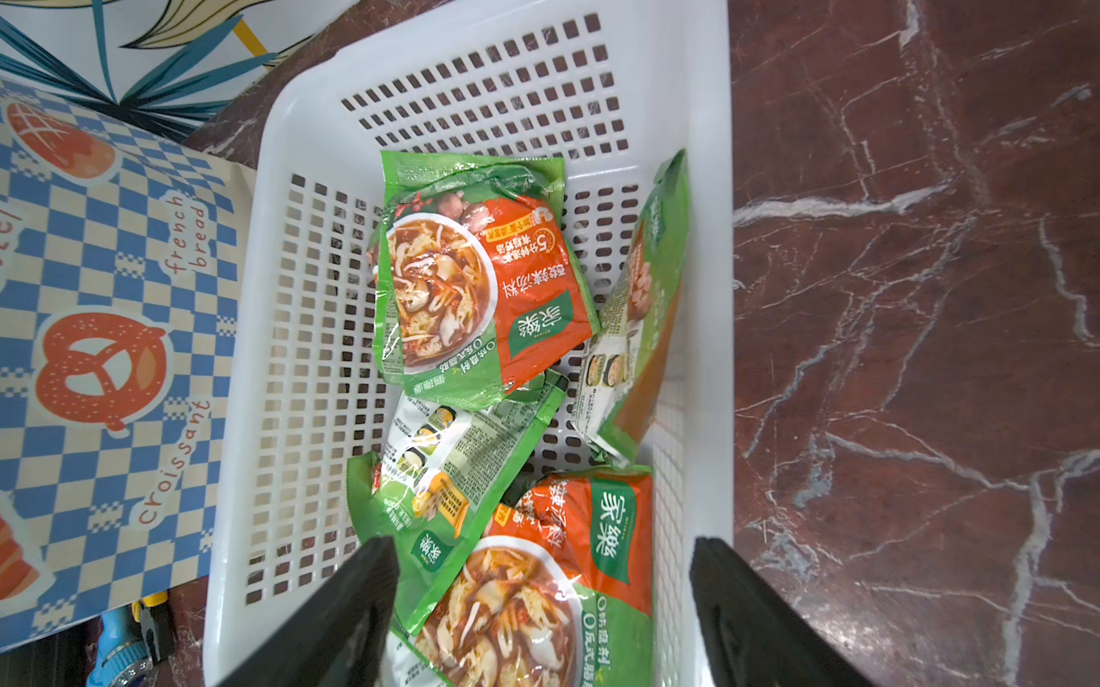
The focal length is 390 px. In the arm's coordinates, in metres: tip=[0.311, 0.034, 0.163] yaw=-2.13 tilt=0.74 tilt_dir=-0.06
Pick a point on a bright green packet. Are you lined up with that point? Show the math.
Bright green packet: pixel (425, 494)
Going straight down, the gripper lands at: (633, 478)
Gap right in the picture ~ -0.140 m
Gap up in the picture ~ -0.021 m
Picture right, in the arm's axes = (cos(yaw), sin(yaw)) = (cos(-2.13), sin(-2.13)) = (-0.531, -0.848)
Picture up, in the arm's axes = (-sin(yaw), cos(yaw)) = (0.848, -0.531)
Move = gap right * picture right + gap up * picture up = -0.140 * (-0.531, -0.848) + (-0.021) * (0.848, -0.531) = (0.057, 0.130) m
Goal = tip + move = (0.311, 0.034) + (0.057, 0.130) = (0.368, 0.164) m
Length of the move = sqrt(0.057**2 + 0.130**2) = 0.142 m
Lined up (within 0.02 m)? 0.142 >= 0.02, so no
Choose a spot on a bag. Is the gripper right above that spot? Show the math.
Bag: pixel (487, 308)
Going straight down, the gripper lands at: (633, 478)
Gap right in the picture ~ -0.078 m
Gap up in the picture ~ 0.088 m
Picture right, in the arm's axes = (cos(yaw), sin(yaw)) = (cos(-2.13), sin(-2.13)) = (-0.531, -0.848)
Picture up, in the arm's axes = (-sin(yaw), cos(yaw)) = (0.848, -0.531)
Move = gap right * picture right + gap up * picture up = -0.078 * (-0.531, -0.848) + 0.088 * (0.848, -0.531) = (0.116, 0.019) m
Goal = tip + move = (0.311, 0.034) + (0.116, 0.019) = (0.427, 0.053) m
Length of the move = sqrt(0.116**2 + 0.019**2) = 0.118 m
Lined up (within 0.02 m)? 0.118 >= 0.02, so no
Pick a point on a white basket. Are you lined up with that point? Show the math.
White basket: pixel (597, 82)
Going straight down, the gripper lands at: (633, 478)
Gap right in the picture ~ -0.006 m
Gap up in the picture ~ 0.190 m
Picture right, in the arm's axes = (cos(yaw), sin(yaw)) = (cos(-2.13), sin(-2.13)) = (-0.531, -0.848)
Picture up, in the arm's axes = (-sin(yaw), cos(yaw)) = (0.848, -0.531)
Move = gap right * picture right + gap up * picture up = -0.006 * (-0.531, -0.848) + 0.190 * (0.848, -0.531) = (0.164, -0.096) m
Goal = tip + move = (0.311, 0.034) + (0.164, -0.096) = (0.475, -0.062) m
Length of the move = sqrt(0.164**2 + (-0.096)**2) = 0.190 m
Lined up (within 0.02 m)? 0.190 >= 0.02, so no
